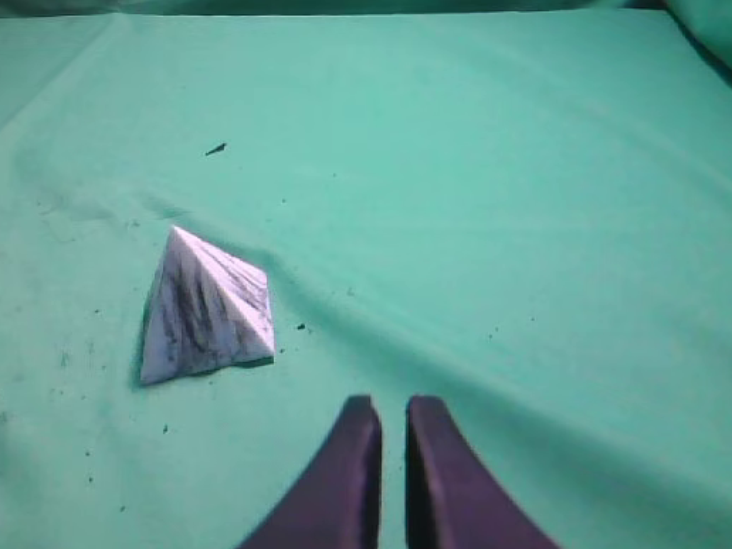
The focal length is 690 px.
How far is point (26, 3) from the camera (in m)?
0.720
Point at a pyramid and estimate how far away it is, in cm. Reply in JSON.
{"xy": [209, 314], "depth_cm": 31.0}
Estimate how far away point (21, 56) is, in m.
0.627
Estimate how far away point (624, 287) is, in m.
0.353
